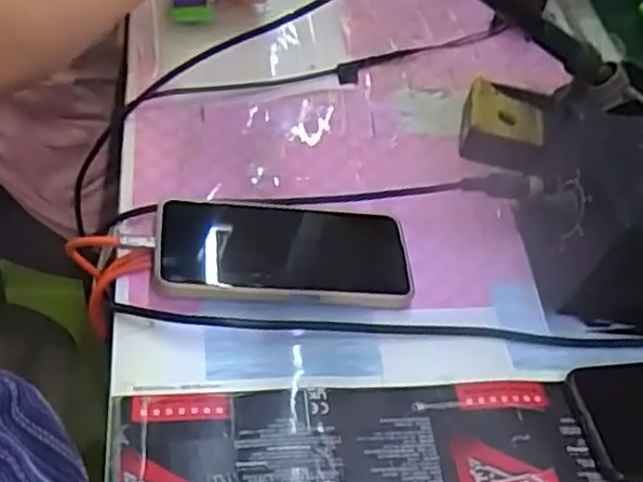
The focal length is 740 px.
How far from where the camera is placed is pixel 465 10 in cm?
73.7

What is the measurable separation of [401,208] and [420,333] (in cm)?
9.9

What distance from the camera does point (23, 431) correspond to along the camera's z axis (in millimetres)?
320

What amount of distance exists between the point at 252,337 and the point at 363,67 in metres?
0.287

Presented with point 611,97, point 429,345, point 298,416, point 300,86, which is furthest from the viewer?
point 300,86

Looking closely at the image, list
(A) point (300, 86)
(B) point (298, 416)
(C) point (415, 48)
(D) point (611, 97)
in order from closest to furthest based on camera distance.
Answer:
(B) point (298, 416) → (D) point (611, 97) → (A) point (300, 86) → (C) point (415, 48)

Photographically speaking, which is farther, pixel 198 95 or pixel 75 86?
pixel 75 86

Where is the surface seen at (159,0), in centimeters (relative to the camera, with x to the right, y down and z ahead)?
(-12.8, -18.5, 60.2)

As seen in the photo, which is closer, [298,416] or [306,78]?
[298,416]

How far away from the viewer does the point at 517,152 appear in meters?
0.550

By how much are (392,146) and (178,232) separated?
0.195m

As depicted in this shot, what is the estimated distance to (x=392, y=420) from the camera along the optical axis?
42.5 cm

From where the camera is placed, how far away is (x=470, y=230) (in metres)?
0.529

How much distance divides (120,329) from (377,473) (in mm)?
177

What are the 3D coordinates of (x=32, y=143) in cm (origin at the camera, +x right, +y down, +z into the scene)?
(-26.6, -8.8, 68.6)

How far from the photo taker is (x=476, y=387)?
44.5 cm

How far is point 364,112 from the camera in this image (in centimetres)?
61.2

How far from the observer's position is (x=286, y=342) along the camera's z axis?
0.445 m

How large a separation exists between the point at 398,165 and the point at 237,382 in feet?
0.731

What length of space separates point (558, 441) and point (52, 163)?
504 millimetres

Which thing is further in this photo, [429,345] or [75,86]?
[75,86]

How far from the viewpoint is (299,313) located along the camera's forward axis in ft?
1.507

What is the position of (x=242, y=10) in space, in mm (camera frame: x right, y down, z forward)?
(-68, -191, 653)
